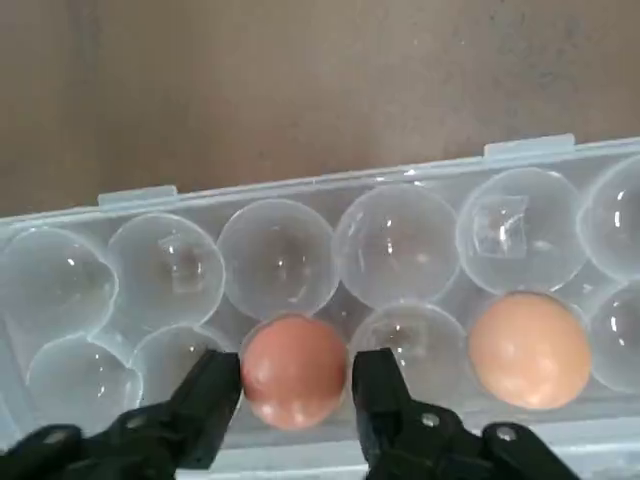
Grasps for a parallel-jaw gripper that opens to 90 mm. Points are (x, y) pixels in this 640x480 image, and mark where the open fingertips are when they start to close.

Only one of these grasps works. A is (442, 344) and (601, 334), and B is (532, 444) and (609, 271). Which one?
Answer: A

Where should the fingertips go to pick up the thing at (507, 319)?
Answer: [[462, 401], [579, 280]]

